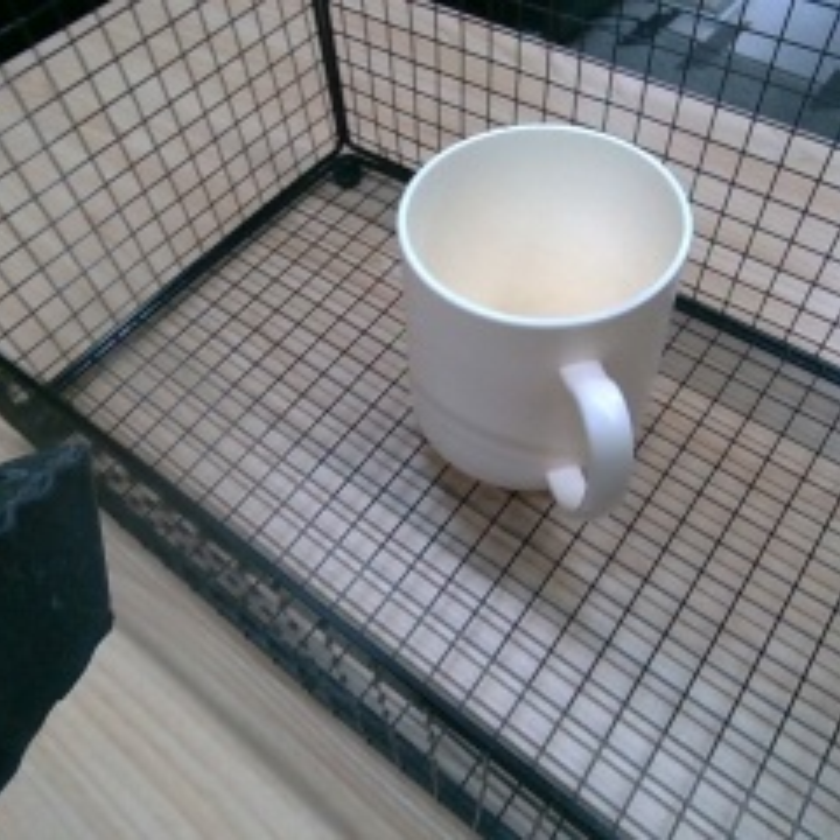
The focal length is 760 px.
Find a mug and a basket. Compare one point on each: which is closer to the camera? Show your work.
Mug: pixel (544, 299), depth ≈ 27.6 cm
Basket: pixel (110, 225), depth ≈ 37.4 cm
Depths: 27.6 < 37.4
Answer: mug
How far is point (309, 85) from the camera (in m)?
0.43
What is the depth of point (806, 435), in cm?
27.4
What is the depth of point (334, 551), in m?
0.27
